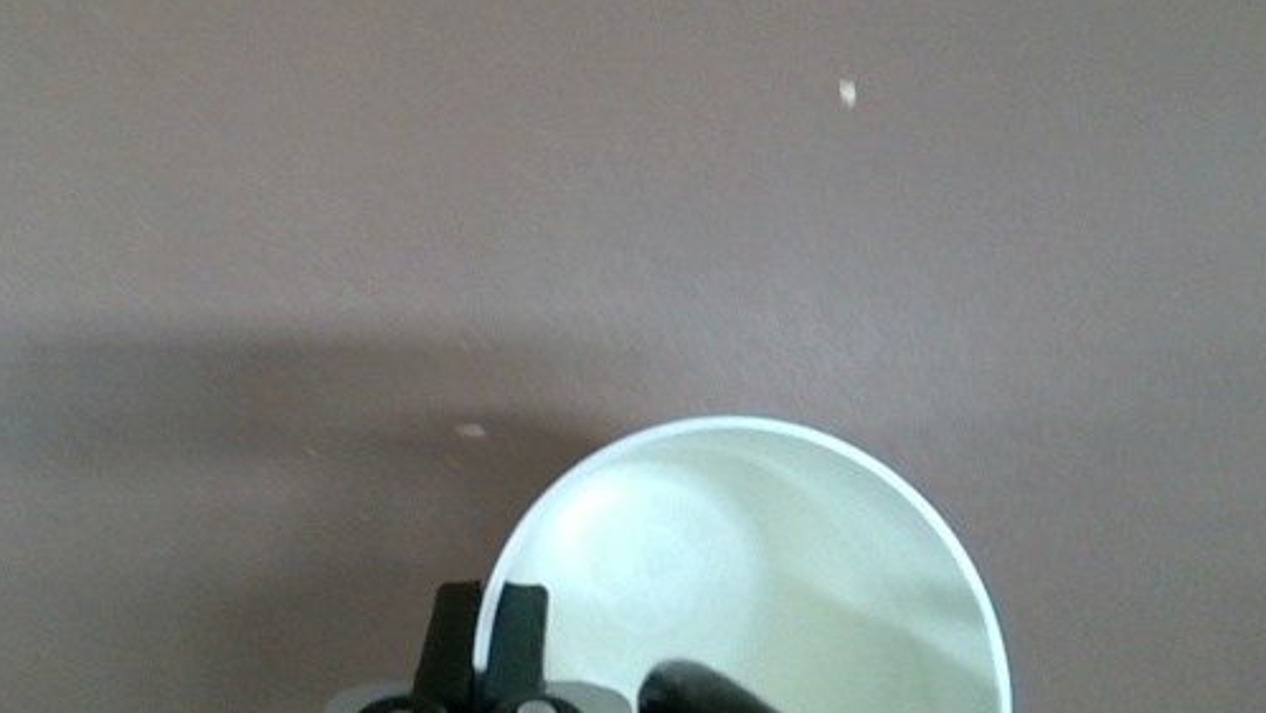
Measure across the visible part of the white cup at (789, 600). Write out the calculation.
Real size ~ 8.1 cm
Edges: (531, 507), (1008, 680)
Apparent size = sqrt((1008 - 531)**2 + (680 - 507)**2) = 507 px
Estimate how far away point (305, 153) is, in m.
0.25
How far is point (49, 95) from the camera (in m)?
0.25
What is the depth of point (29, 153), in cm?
24.7
